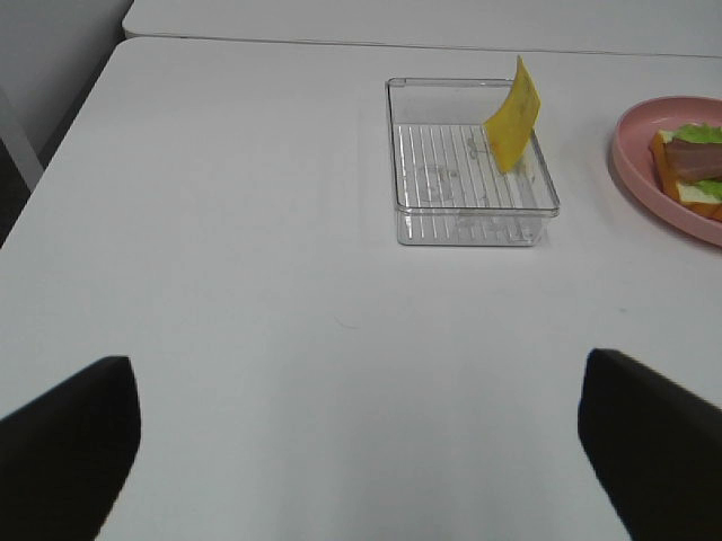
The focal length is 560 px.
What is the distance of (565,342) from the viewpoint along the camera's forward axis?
421 mm

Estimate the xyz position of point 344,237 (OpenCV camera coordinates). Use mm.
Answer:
(-12, -7, 482)

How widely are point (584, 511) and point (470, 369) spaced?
11.0cm

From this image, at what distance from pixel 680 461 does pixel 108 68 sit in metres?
0.686

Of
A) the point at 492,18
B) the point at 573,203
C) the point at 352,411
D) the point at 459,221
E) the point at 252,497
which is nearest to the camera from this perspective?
the point at 252,497

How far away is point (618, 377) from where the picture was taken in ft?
0.348

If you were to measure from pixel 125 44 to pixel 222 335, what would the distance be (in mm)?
441

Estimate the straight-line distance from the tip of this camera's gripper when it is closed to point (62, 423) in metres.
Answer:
0.056

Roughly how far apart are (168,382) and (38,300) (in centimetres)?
13.0

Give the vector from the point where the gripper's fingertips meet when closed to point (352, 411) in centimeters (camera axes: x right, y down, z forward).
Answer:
(-0.4, 8.1, 25.5)

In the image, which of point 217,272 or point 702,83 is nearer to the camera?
point 217,272

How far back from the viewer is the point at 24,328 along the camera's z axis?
0.409 metres

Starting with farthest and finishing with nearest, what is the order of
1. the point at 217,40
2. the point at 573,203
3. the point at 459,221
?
1. the point at 217,40
2. the point at 573,203
3. the point at 459,221

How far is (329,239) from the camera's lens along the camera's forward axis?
47.9 centimetres

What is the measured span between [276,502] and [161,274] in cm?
20.3

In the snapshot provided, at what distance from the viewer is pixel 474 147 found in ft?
1.874

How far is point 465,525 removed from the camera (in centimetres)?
33.2

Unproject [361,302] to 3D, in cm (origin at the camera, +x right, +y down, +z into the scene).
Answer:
(0.2, 4.5, 43.7)

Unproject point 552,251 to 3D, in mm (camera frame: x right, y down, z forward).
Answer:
(167, 5, 481)

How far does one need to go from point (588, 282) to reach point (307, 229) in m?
0.239

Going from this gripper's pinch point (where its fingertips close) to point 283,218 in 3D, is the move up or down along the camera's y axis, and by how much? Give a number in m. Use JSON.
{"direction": "up", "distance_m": 0.056}

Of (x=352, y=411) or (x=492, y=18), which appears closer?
(x=352, y=411)

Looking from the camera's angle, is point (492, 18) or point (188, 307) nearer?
point (188, 307)

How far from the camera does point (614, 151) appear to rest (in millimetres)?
547

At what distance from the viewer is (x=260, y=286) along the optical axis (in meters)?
0.443

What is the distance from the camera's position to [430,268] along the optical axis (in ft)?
1.517

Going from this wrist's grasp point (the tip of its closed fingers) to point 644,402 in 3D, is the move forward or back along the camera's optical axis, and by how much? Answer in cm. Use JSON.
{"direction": "back", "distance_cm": 2.2}
